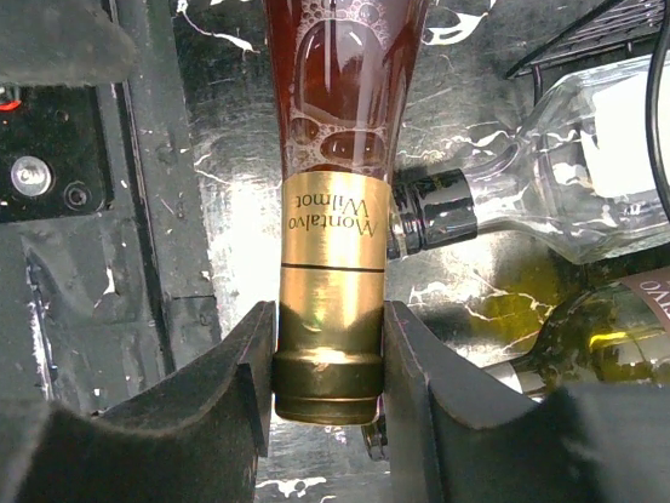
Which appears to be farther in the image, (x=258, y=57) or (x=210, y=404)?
(x=258, y=57)

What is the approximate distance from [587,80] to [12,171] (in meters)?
0.269

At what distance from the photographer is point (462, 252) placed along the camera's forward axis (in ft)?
0.877

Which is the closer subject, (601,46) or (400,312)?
(400,312)

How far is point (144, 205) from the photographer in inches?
11.22

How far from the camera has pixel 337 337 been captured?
0.130 meters

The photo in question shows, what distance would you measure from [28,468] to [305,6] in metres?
0.123

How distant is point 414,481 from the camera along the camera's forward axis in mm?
95

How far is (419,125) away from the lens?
25.7 centimetres

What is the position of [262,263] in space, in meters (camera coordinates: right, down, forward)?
(-0.038, 0.006, 0.273)

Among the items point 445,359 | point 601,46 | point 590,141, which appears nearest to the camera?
point 445,359

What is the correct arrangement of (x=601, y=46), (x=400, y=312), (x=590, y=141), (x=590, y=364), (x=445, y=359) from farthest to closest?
(x=601, y=46), (x=590, y=364), (x=590, y=141), (x=400, y=312), (x=445, y=359)

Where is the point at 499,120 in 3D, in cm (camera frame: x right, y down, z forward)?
(8.0, -6.4, 25.5)

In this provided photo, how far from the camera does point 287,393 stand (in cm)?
12.8

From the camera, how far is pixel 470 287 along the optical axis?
0.887 ft

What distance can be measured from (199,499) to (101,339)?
24.8 cm

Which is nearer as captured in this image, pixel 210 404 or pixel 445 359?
pixel 210 404

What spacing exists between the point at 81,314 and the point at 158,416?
0.244m

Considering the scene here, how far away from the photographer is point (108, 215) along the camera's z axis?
0.904 feet

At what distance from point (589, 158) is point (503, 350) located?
0.413 ft

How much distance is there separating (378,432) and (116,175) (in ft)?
0.598

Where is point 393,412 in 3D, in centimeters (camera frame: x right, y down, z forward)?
(1.4, 3.9, 12.8)

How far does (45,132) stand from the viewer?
263 millimetres
